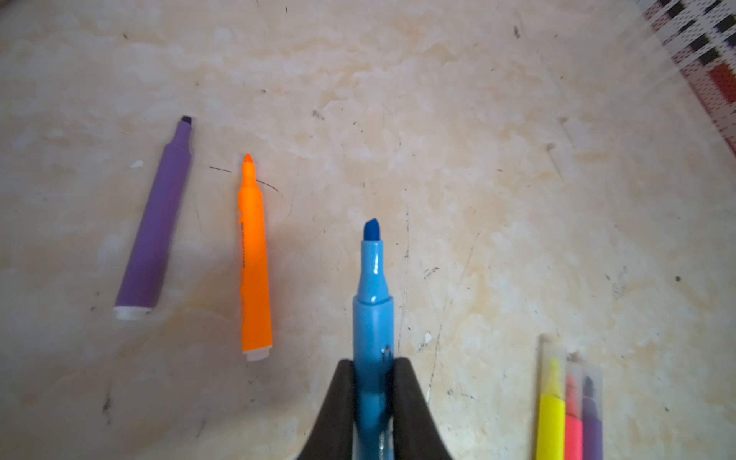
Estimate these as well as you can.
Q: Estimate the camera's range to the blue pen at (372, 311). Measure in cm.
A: around 8.4 centimeters
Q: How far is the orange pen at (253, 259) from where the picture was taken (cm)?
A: around 15.4 centimeters
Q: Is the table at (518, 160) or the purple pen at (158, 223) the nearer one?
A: the purple pen
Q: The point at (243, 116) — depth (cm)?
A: around 19.6 centimeters
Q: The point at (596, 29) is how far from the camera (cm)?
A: around 41.8 centimeters
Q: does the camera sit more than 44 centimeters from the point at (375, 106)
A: no
